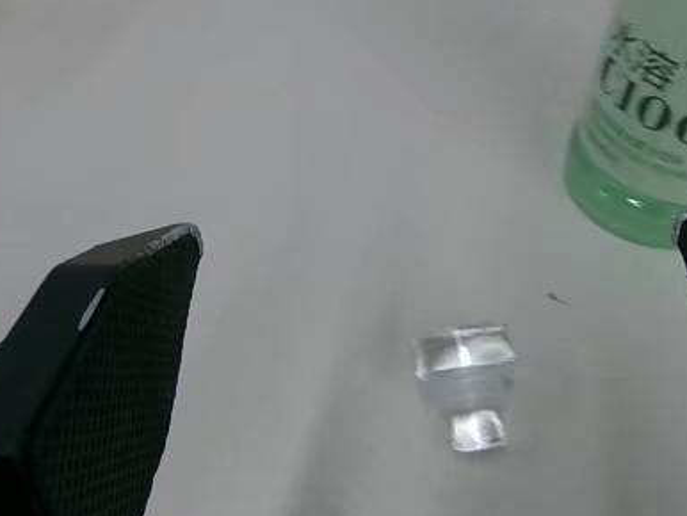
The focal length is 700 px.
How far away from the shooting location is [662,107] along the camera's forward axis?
0.194 meters

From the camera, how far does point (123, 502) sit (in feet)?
0.249

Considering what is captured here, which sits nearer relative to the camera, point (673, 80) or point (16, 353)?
point (16, 353)

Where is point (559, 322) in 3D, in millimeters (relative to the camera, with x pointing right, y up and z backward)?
(67, -20, -214)

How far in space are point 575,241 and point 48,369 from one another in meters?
0.201

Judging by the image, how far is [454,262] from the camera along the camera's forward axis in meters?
0.229

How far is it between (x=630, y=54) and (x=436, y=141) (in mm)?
85

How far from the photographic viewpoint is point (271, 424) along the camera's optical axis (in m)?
0.196

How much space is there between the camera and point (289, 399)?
20.0cm

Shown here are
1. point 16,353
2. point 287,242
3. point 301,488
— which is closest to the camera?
point 16,353

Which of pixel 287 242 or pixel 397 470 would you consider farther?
pixel 287 242

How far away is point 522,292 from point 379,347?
0.050 meters

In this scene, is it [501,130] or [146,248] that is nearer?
[146,248]

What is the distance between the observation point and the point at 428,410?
0.198 meters

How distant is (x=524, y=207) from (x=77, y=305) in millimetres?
196

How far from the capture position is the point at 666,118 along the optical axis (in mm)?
195

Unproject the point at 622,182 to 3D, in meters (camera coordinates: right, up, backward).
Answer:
(0.089, 0.024, -0.218)

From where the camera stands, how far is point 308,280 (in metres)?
0.224

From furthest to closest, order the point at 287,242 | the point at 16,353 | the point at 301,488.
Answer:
the point at 287,242, the point at 301,488, the point at 16,353

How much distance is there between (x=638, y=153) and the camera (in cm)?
20.8

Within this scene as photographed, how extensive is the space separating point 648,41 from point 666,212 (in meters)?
0.061

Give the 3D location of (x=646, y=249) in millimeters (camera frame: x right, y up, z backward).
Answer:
(103, 3, -232)

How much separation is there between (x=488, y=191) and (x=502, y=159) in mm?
18
